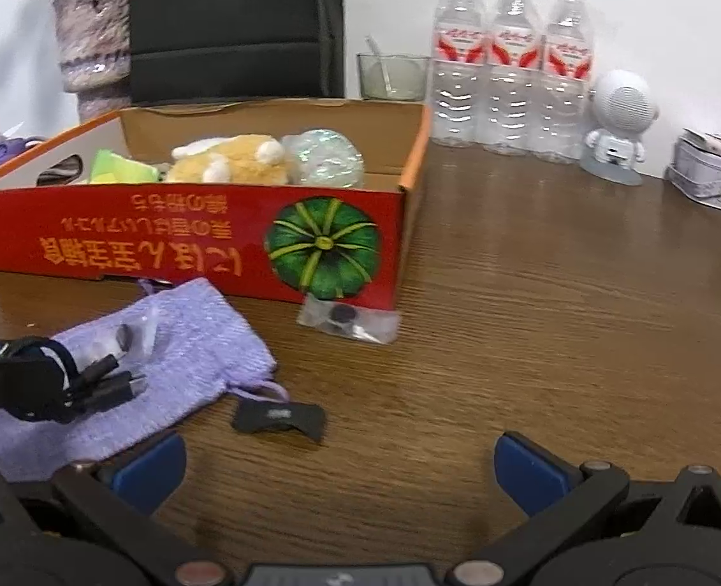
Hey, which is nearer the camera, the point at [6, 356] or the point at [382, 202]?
Answer:
point at [6, 356]
If I'm looking through this camera, how far away is the point at [196, 445] in millimeters? Just the number.
Answer:
176
how about the point at [178, 324], is it farther than 500 millimeters from the camera
True or false?
Answer:
False.
Could you check which is nearer to the camera, the point at [373, 349] or the point at [257, 83]?
Answer:
point at [373, 349]
Report the depth value at the point at [484, 315]. Use millimeters. Just the number.
Answer:
256
